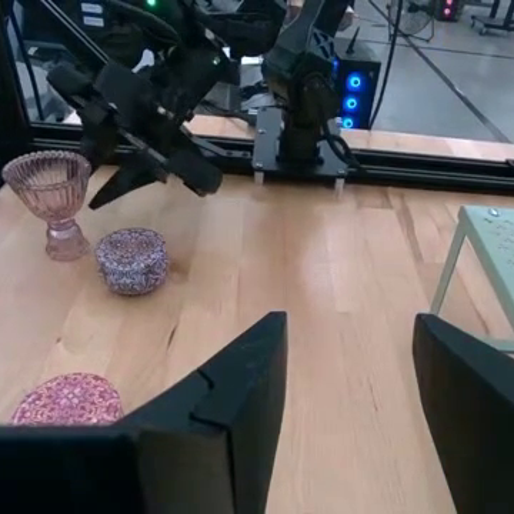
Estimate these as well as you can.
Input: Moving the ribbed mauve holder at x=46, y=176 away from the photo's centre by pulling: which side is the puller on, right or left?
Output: left
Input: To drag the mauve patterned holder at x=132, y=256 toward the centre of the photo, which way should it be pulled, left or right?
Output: right
